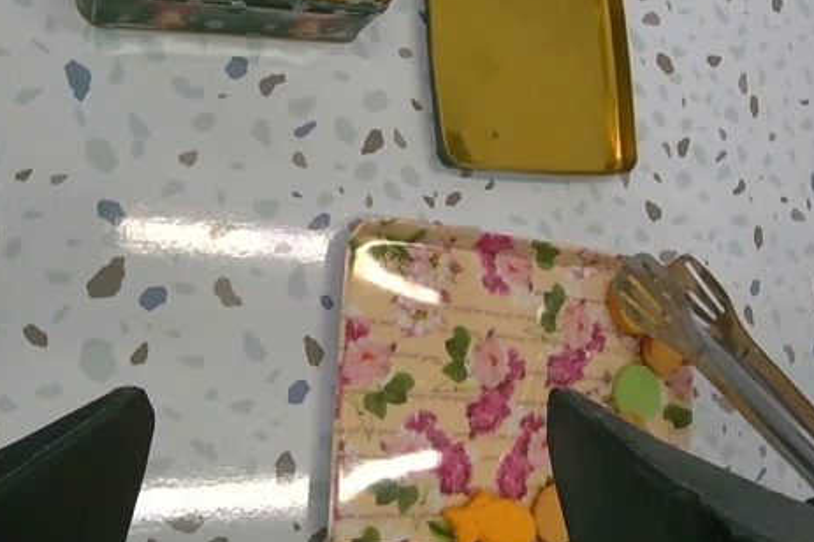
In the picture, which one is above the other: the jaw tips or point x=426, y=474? the jaw tips
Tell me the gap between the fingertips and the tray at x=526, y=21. about 43.6 centimeters
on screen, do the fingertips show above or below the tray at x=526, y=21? below
